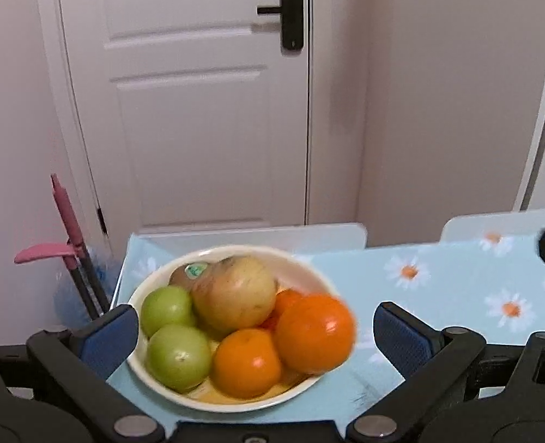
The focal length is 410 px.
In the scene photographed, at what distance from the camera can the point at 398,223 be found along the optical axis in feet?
3.673

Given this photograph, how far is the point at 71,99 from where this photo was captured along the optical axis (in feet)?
3.809

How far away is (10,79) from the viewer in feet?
2.838

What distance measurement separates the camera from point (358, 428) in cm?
6.0

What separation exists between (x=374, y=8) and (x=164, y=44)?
643 mm

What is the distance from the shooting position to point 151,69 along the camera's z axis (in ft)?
3.793

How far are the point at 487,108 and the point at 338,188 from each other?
85.8 cm

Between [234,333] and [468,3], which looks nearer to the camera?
[234,333]

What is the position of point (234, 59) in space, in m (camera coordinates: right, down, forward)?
(-0.113, -0.494, 1.167)

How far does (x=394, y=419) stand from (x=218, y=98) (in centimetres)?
125.5

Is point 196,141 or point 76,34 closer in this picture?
point 76,34

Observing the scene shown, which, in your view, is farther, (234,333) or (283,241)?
(283,241)

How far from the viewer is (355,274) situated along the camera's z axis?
450mm

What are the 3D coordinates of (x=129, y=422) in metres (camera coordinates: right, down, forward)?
(-0.024, 0.035, 0.061)

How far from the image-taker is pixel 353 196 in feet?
4.890

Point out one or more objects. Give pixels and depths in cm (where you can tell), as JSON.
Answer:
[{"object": "sticker", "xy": [192, 273]}, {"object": "cream bowl", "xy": [296, 272], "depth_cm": 41.7}, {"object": "white door", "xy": [196, 58], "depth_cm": 115.4}, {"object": "pink broom", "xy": [67, 214], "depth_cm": 52.4}, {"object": "large yellowish apple", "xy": [234, 295], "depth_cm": 32.4}]

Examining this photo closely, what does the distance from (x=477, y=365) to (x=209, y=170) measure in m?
1.328

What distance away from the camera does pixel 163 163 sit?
1338mm
